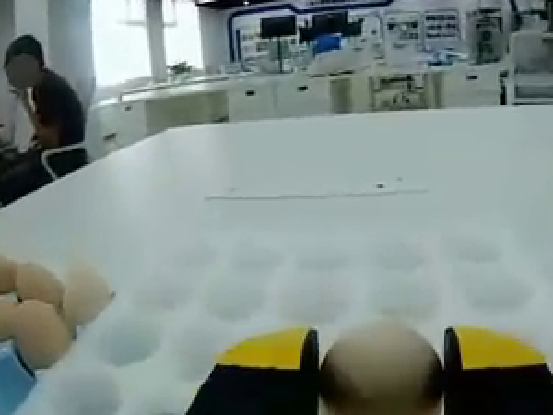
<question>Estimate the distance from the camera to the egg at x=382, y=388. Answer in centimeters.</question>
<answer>9 centimeters.</answer>
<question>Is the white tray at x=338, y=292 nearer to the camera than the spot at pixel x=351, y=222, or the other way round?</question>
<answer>The white tray at x=338, y=292.</answer>
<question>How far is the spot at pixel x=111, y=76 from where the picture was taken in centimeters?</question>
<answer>513 centimeters.</answer>
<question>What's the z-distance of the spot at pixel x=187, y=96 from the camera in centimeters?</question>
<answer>351 centimeters.</answer>
